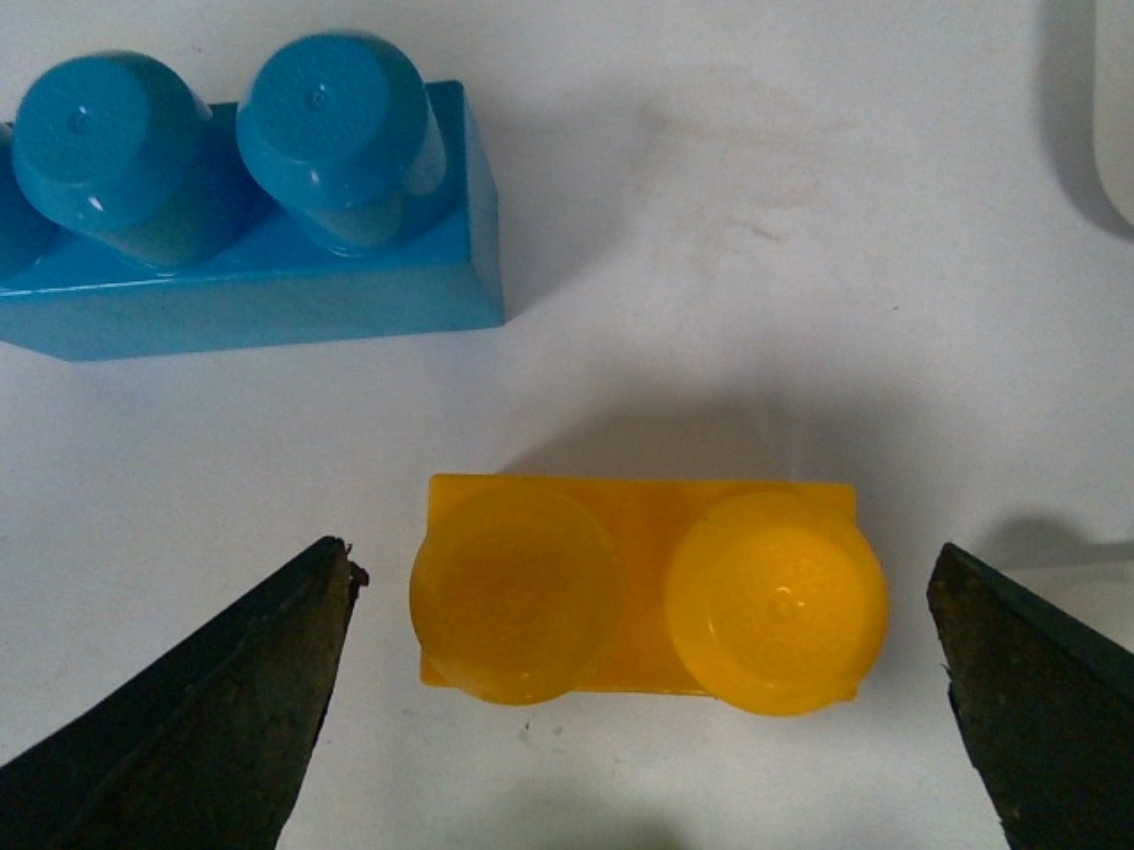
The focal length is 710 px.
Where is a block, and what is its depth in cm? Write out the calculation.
Position in the image: (734, 592)
Opposite edges: (410, 588), (886, 601)
Size in the image = sqrt((886 - 410)^2 + (601 - 588)^2) = 476 px
Actual size ≈ 5.8 cm
Distance = focal length * actual size / size in the image = 710 * 5.8 / 476 = 8.7 cm
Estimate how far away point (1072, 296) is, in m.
0.149
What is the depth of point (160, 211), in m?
0.099
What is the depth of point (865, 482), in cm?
14.3
